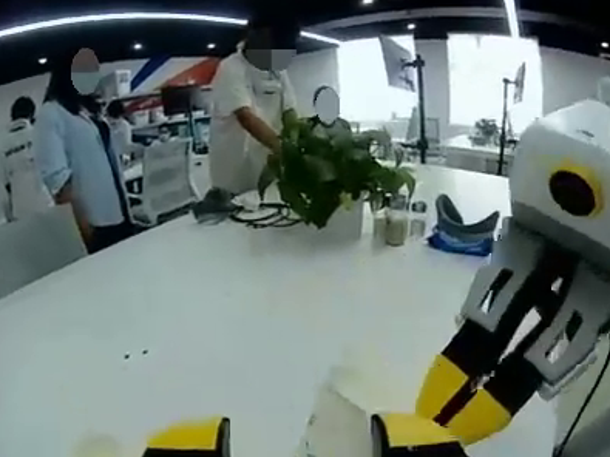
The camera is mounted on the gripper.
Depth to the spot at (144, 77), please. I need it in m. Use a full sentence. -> The spot at (144, 77) lies at roughly 4.76 m from the camera.
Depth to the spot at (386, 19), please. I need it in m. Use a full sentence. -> The spot at (386, 19) lies at roughly 4.43 m from the camera.
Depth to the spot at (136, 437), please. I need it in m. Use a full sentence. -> The spot at (136, 437) lies at roughly 0.31 m from the camera.
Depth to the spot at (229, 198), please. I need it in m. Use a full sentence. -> The spot at (229, 198) lies at roughly 1.13 m from the camera.
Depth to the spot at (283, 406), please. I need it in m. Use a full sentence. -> The spot at (283, 406) lies at roughly 0.37 m from the camera.
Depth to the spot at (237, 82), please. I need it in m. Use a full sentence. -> The spot at (237, 82) lies at roughly 1.31 m from the camera.
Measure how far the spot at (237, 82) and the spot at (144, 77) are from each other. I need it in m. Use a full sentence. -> The spot at (144, 77) lies at a distance from the spot at (237, 82) of about 4.69 m.
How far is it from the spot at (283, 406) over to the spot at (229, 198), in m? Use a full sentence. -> The segment joining the spot at (283, 406) and the spot at (229, 198) has a length of 0.86 m.
